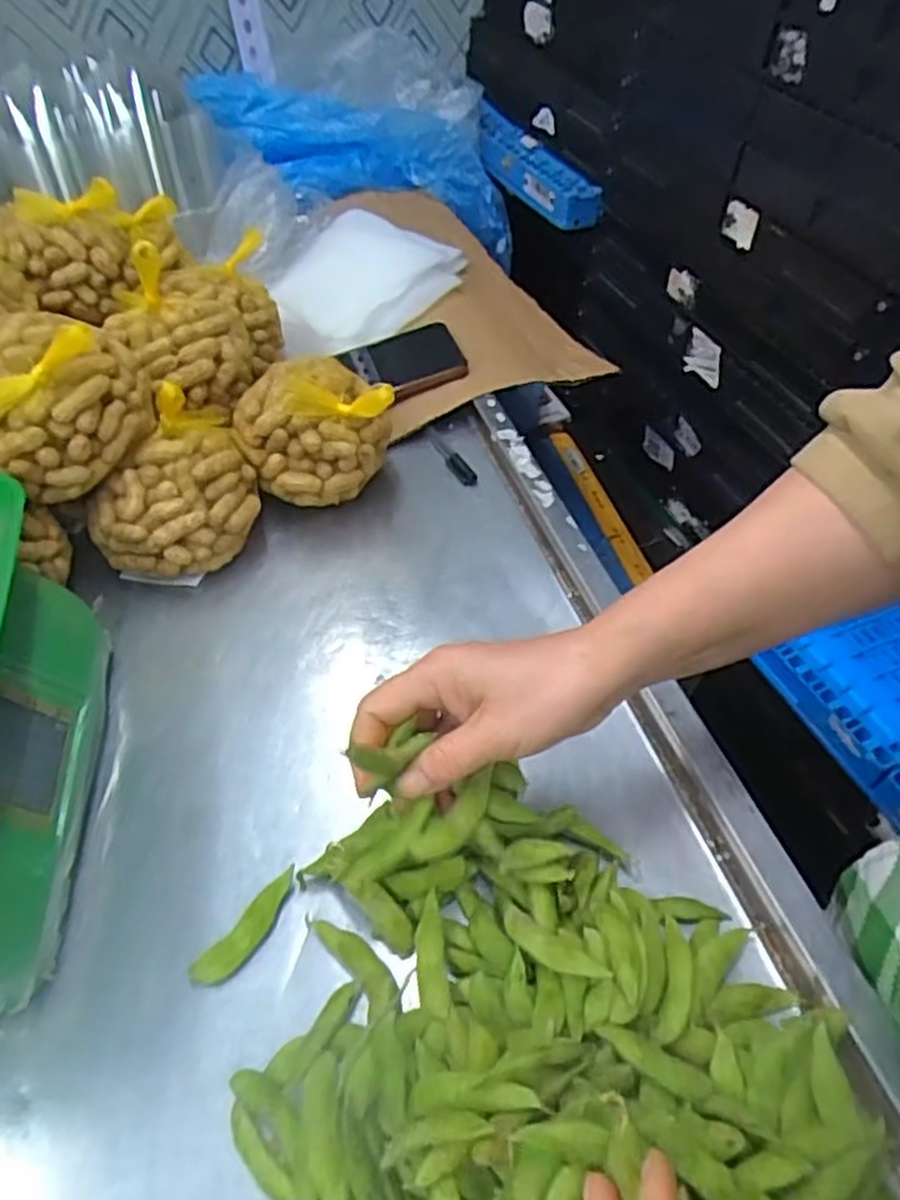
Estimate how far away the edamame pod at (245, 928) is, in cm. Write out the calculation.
Edges: (294, 873), (191, 982)
Actual size ≈ 7.6 cm
Apparent size = √((294 - 191)² + (982 - 873)²) = 150 px
Focal length ≈ 770 px
Depth = focal length × actual size / apparent size = 770 × 7.6 / 150 = 39.0 cm
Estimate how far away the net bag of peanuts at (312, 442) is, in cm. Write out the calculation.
Edges: (232, 430), (391, 430)
Actual size ≈ 11.9 cm
Apparent size = 391 - 232 = 159 px
Depth = focal length × actual size / apparent size = 770 × 11.9 / 159 = 57.6 cm
